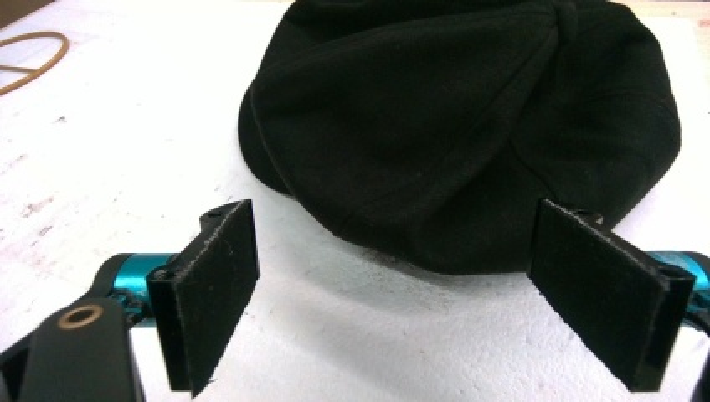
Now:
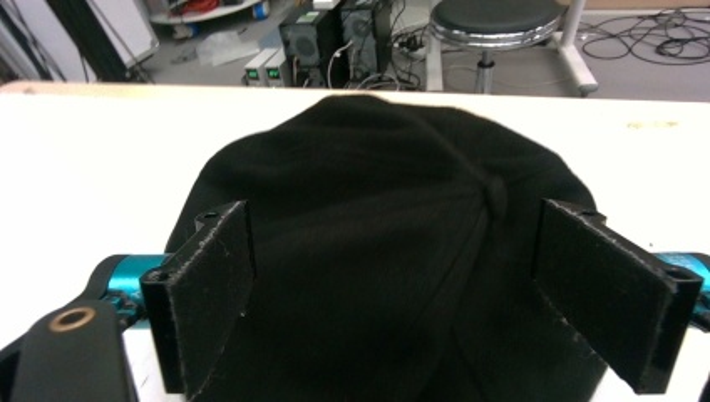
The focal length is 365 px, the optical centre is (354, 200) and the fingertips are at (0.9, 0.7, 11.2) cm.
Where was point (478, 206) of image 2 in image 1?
[550, 24]
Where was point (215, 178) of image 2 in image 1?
[298, 17]
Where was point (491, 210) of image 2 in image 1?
[561, 31]
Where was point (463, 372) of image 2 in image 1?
[521, 170]
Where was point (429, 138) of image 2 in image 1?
out of view
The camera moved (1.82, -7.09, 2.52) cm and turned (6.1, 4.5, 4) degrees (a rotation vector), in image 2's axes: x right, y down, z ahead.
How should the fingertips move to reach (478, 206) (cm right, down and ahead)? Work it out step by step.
Same point in image 1: (550, 24)
Lens distortion: small
Without the rotation = (550, 24) rotated by (-6.1, -4.5, -4) degrees = (497, 64)
Parallax in y = 64 - 206 = -142 px
Pixels from centre = 64 - 200 = -136 px
Depth = (focal length * move down - pixels from centre * move ahead) / parallax = (365 * (-7.09) - (-136) * 2.52) / (-142) = (-2587.85 - (-342.72)) / (-142) = -2245.13 / (-142) = 15.8 cm
Right of the camera = (x - centre x) * depth / focal length = (478 - 354) * 15.8 / 365 = 5.4 cm
Down from the camera = (y - centre y) * depth / focal length = (206 - 200) * 15.8 / 365 = 0.3 cm
From the fingertips = (right, down, depth) - fingertips = (5.4, 0.3, 15.8) - (0.9, 0.7, 11.2) = (4.5, -0.4, 4.6) cm
Would the fingertips close on that exact spot? no
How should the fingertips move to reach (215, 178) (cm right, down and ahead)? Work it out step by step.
Same point in image 1: (298, 17)
Lens distortion: small
Without the rotation = (298, 17) rotated by (-6.1, -4.5, -4) degrees = (260, 66)
Parallax in y = 66 - 178 = -112 px
Pixels from centre = 66 - 200 = -134 px
Depth = (focal length * move down - pixels from centre * move ahead) / parallax = (365 * (-7.09) - (-134) * 2.52) / (-112) = (-2587.85 - (-337.68)) / (-112) = -2250.17 / (-112) = 20.1 cm
Right of the camera = (x - centre x) * depth / focal length = (215 - 354) * 20.1 / 365 = -7.7 cm
Down from the camera = (y - centre y) * depth / focal length = (178 - 200) * 20.1 / 365 = -1.2 cm
From the fingertips = (right, down, depth) - fingertips = (-7.7, -1.2, 20.1) - (0.9, 0.7, 11.2) = (-8.6, -1.9, 8.9) cm
Would the fingertips close on that exact spot? no
